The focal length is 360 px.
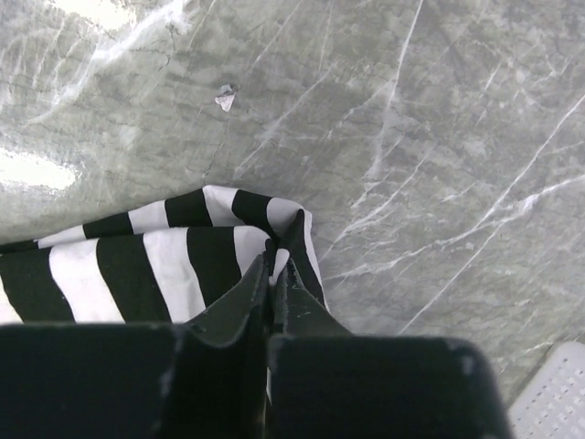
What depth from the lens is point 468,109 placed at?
21.4 cm

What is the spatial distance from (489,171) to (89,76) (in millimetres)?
238

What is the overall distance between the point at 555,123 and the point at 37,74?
0.299m

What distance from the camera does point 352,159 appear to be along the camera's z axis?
0.664 feet

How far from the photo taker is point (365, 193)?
21.4 cm

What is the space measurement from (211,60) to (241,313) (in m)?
0.121

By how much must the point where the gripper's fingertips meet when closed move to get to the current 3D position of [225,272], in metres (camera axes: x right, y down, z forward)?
(-0.027, 0.007, 0.029)

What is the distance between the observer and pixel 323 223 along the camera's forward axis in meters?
0.213

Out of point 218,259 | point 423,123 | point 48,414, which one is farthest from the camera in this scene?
point 423,123

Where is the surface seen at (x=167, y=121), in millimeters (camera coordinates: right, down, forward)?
(-57, -46, 164)

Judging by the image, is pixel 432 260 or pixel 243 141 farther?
pixel 432 260

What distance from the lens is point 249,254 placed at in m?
0.178

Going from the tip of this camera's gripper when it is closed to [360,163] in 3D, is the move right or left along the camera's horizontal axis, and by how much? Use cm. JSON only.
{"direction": "right", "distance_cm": 4.6}

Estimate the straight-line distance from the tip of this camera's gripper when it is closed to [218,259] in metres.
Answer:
0.041

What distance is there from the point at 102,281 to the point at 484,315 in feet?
0.966

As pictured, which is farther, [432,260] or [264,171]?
[432,260]

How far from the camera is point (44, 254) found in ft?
0.532

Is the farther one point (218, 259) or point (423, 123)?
point (423, 123)

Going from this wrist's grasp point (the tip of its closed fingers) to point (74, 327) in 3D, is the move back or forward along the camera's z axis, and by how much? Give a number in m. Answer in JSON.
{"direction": "back", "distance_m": 0.115}

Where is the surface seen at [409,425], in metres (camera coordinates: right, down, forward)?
(0.010, 0.016, 0.029)

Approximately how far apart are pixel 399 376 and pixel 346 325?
23.3 cm

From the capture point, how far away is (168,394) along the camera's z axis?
3.4 centimetres

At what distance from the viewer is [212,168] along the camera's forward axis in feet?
0.587

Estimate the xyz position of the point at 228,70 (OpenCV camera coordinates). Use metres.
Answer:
(-0.029, -0.069, 0.164)

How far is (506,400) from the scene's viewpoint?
1.235 ft

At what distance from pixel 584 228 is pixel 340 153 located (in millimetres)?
249

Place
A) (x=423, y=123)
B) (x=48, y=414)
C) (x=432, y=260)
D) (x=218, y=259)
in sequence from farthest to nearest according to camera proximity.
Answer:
(x=432, y=260) > (x=423, y=123) > (x=218, y=259) > (x=48, y=414)
